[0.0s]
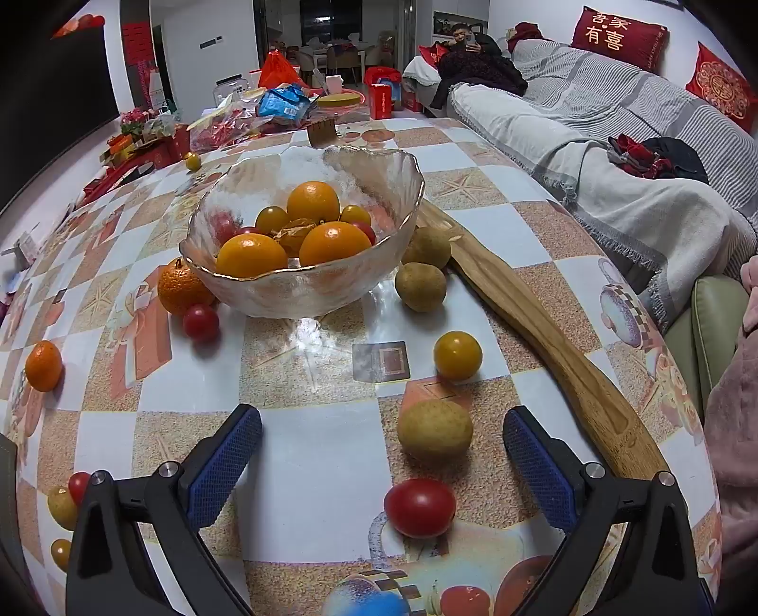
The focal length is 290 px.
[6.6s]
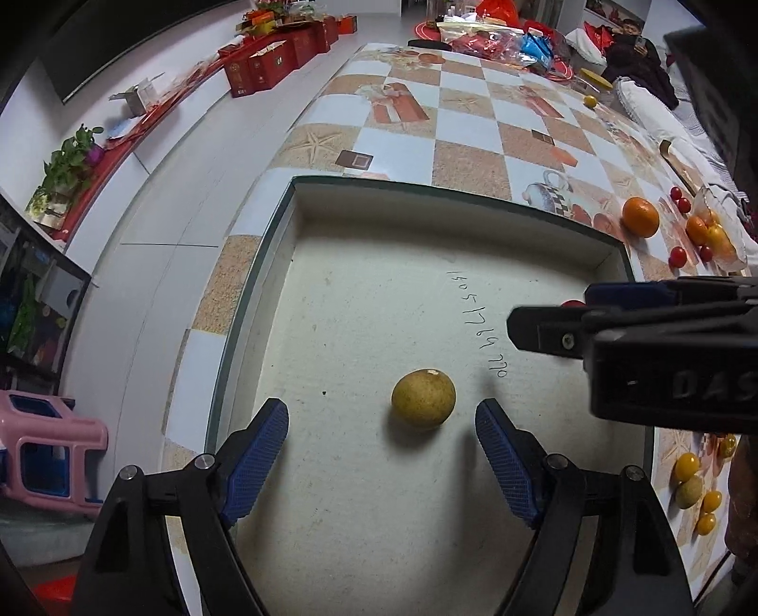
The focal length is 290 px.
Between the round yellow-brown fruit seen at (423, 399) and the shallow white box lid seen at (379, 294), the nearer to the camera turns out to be the round yellow-brown fruit.
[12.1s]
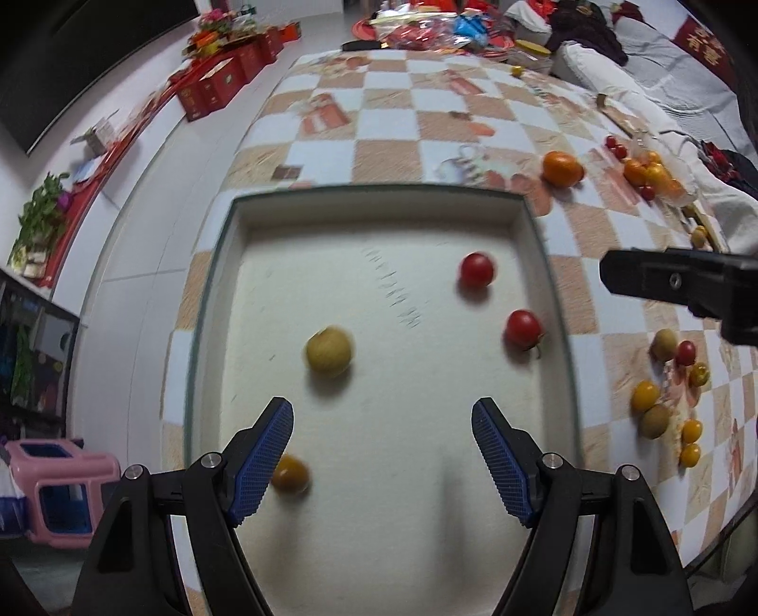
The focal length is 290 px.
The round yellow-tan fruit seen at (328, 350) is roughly 2.5 cm across.
